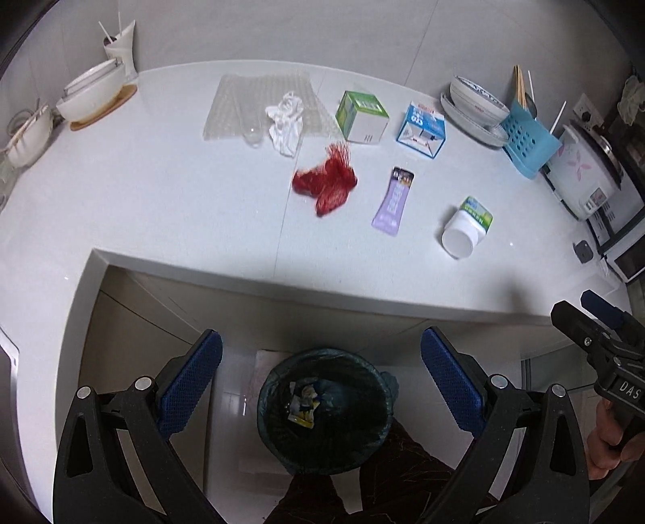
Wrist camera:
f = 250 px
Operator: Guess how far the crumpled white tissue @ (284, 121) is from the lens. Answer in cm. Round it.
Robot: The estimated depth of the crumpled white tissue @ (284, 121) from the camera is 27 centimeters.
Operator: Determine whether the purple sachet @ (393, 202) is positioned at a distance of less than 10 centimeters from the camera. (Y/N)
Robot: N.
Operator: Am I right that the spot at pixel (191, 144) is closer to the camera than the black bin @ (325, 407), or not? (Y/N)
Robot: Y.
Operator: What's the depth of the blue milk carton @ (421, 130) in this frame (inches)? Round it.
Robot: The blue milk carton @ (421, 130) sits 12 inches from the camera.
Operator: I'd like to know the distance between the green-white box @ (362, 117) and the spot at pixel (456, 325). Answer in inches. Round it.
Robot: The spot at pixel (456, 325) lies at a distance from the green-white box @ (362, 117) of about 13 inches.
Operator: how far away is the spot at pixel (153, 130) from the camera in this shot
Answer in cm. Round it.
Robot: Relative to the camera, the spot at pixel (153, 130) sits at a depth of 27 centimeters.
